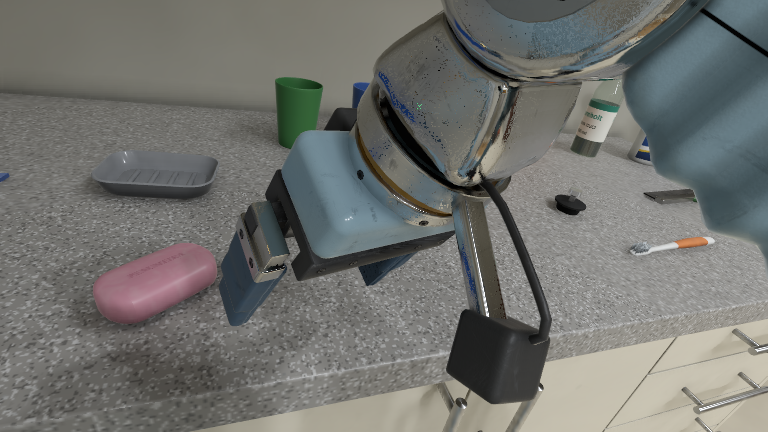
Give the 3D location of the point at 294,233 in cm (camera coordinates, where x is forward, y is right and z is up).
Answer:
(16.9, -3.9, -0.8)

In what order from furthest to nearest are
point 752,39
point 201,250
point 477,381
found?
point 201,250, point 477,381, point 752,39

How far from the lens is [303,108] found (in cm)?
59.1

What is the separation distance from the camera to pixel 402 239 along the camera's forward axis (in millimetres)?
181

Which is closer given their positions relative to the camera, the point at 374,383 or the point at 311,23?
the point at 374,383

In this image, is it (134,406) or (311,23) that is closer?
(134,406)

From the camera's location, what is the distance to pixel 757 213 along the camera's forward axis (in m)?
0.076

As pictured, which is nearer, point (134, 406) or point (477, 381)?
point (477, 381)

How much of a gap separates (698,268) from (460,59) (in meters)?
0.579

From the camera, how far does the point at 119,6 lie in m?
0.619

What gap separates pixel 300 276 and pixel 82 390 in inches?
7.36

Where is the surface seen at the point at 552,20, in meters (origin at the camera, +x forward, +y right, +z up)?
(0.088, 0.038, 0.045)

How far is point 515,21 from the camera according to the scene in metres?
0.094

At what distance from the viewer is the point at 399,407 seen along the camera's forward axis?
1.356 feet

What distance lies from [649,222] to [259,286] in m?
0.654

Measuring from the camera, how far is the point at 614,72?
3.98 inches

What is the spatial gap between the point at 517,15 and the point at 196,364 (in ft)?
0.935

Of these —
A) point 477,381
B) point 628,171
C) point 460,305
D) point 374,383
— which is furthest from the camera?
point 628,171

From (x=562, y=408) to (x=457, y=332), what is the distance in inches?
21.03

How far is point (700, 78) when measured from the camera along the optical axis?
0.079 meters

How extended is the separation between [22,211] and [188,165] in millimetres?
168

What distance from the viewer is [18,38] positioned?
1.971 ft

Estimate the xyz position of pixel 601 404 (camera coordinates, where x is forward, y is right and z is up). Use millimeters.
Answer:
(593, 334, -289)
